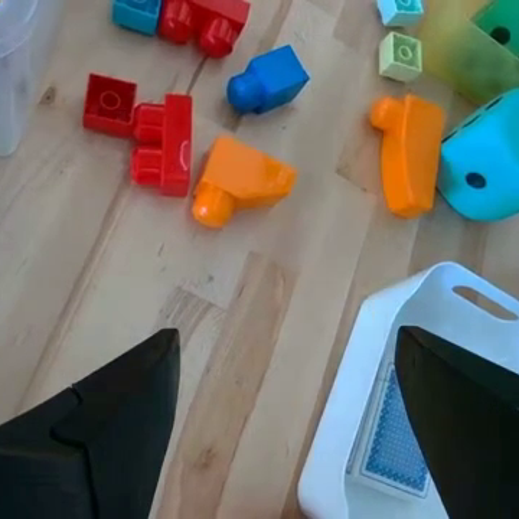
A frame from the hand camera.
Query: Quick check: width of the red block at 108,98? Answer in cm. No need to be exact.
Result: about 3 cm
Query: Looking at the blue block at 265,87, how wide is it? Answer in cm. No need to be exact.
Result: about 4 cm
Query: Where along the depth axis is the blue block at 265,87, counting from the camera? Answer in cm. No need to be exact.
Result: about 34 cm
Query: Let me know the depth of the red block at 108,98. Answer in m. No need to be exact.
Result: about 0.31 m
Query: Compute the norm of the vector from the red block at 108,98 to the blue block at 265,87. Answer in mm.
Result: about 113 mm
